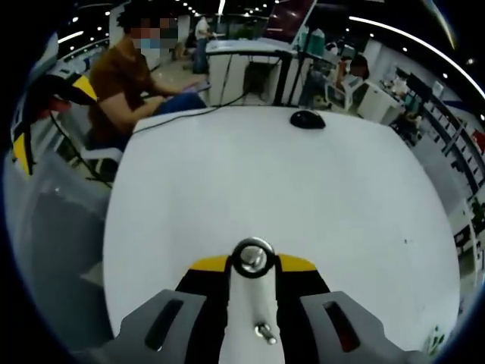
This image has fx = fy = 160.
In camera coordinates, point (289,175) has a depth of 28.8 cm.
In camera coordinates, point (256,153) has a depth of 31.4 cm.
In camera coordinates, the washer at pixel (252,258) has a depth of 12.7 cm.
